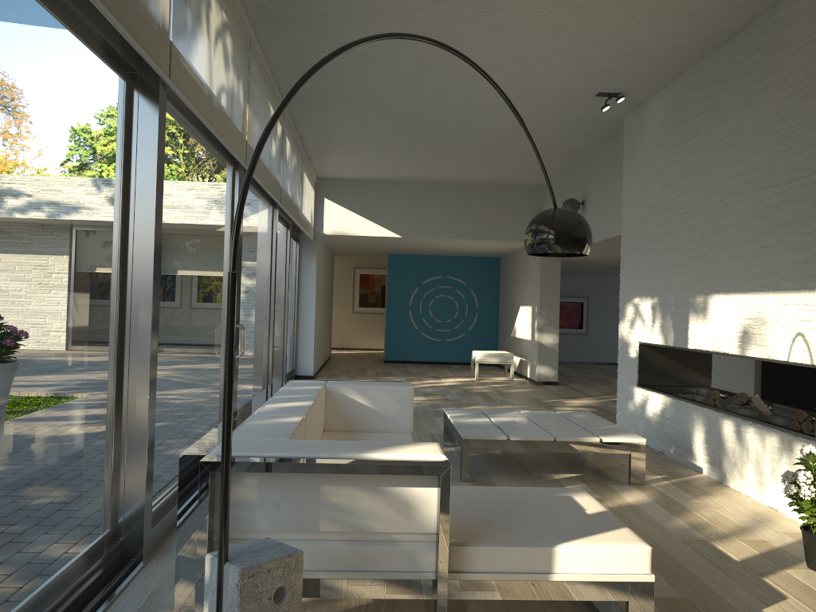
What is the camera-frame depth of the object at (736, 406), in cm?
511.6
